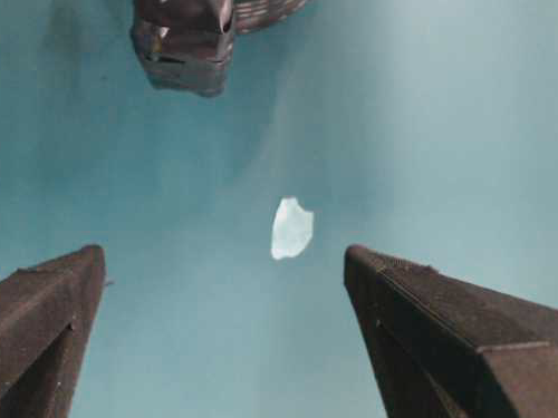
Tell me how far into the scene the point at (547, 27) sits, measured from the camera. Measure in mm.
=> around 223 mm
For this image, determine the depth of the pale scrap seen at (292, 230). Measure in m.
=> around 0.213 m
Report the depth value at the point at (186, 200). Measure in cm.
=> around 21.1 cm
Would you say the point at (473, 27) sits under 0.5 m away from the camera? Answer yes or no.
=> yes
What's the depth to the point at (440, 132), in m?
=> around 0.218 m
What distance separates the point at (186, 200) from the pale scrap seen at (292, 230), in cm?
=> around 3.3 cm
